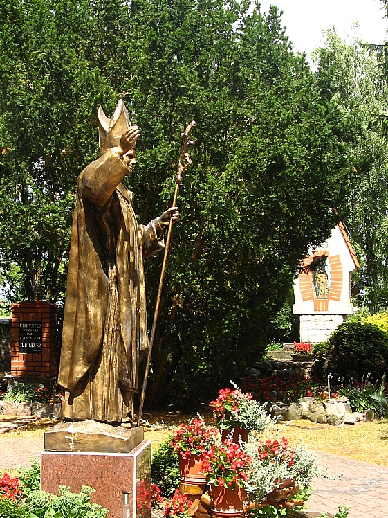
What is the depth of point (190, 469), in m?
6.730
